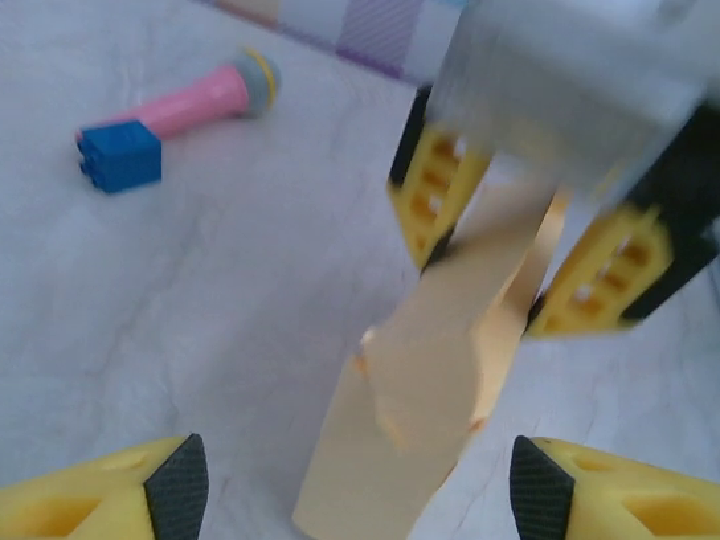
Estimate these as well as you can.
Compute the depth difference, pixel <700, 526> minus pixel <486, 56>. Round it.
-3 cm

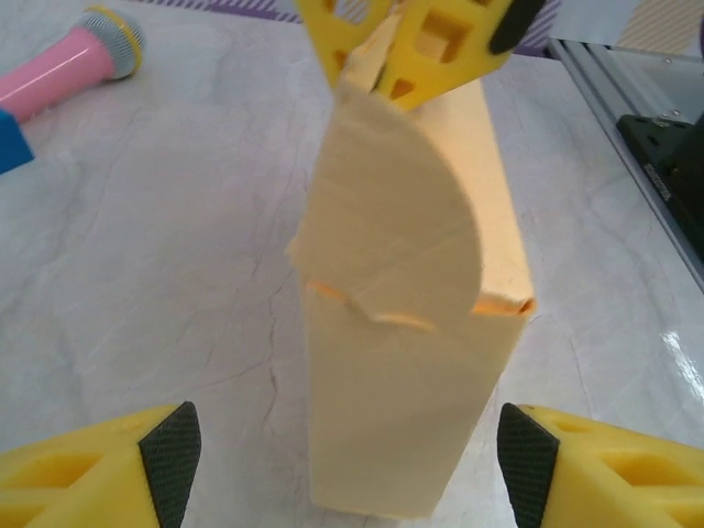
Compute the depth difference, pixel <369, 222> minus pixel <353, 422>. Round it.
-4 cm

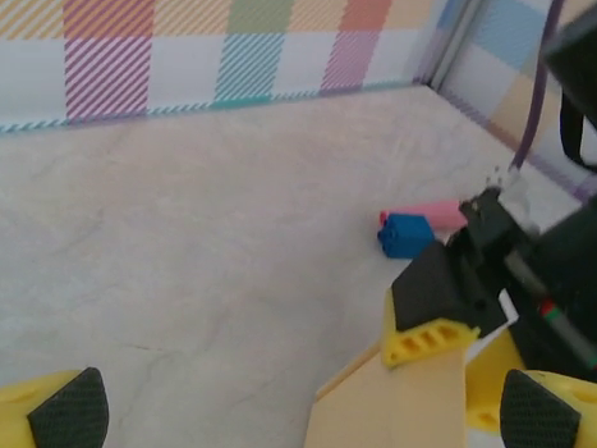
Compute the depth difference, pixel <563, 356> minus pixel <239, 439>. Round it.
-9 cm

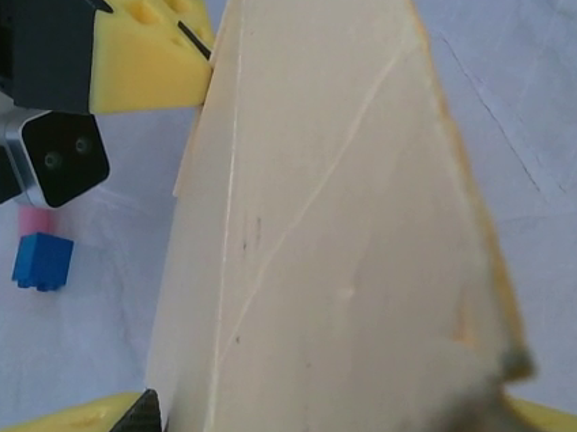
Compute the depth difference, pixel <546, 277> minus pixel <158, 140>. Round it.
-22 cm

